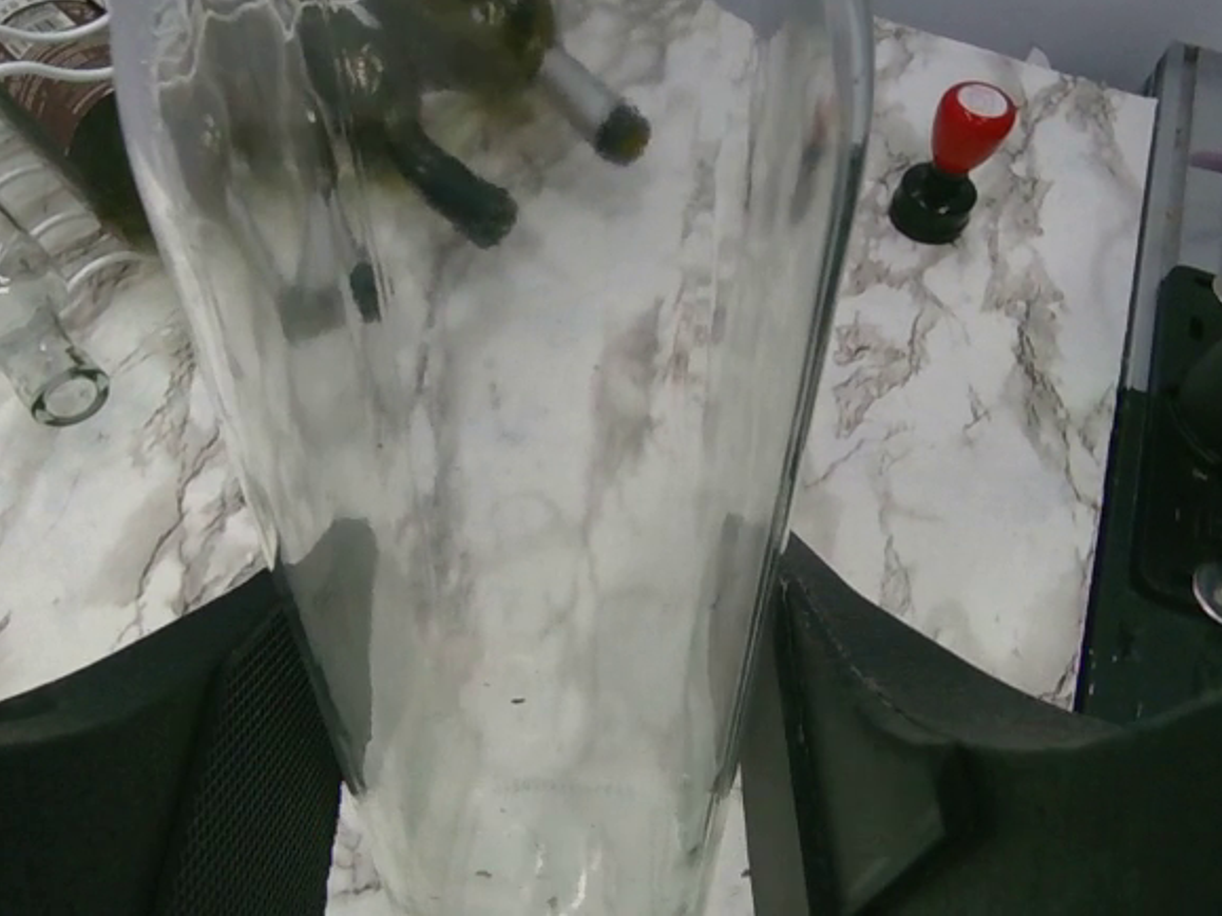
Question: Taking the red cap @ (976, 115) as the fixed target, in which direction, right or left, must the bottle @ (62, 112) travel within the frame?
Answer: Right.

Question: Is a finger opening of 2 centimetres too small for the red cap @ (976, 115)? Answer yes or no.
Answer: Yes.

